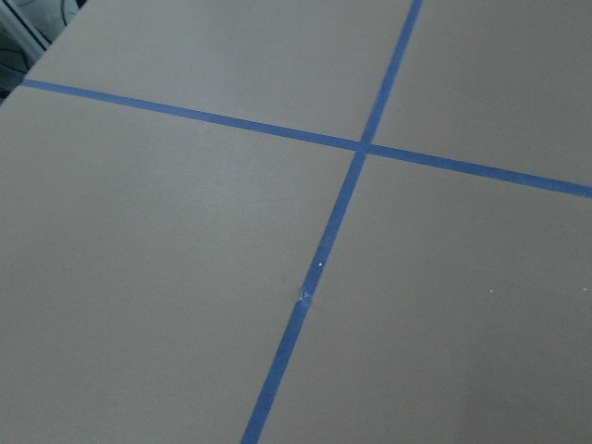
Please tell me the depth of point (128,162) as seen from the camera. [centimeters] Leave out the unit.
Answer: 38.3
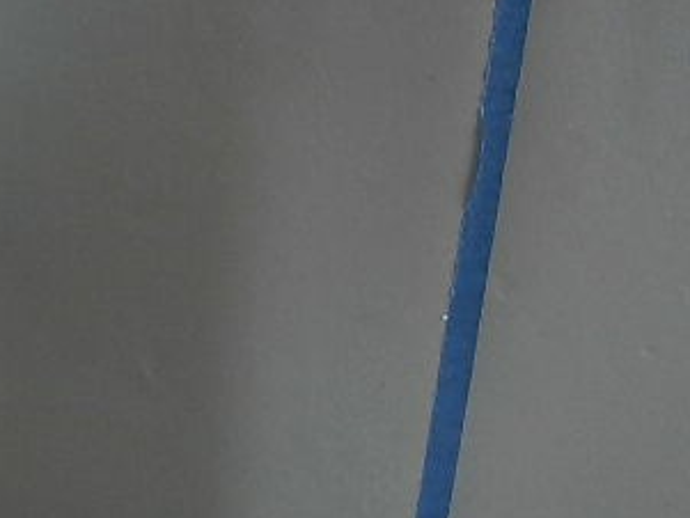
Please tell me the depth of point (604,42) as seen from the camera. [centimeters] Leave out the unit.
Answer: 30.5
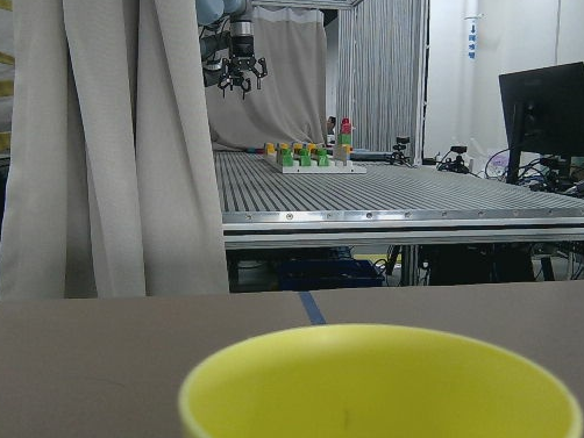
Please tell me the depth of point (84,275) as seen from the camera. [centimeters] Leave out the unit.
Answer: 96.4
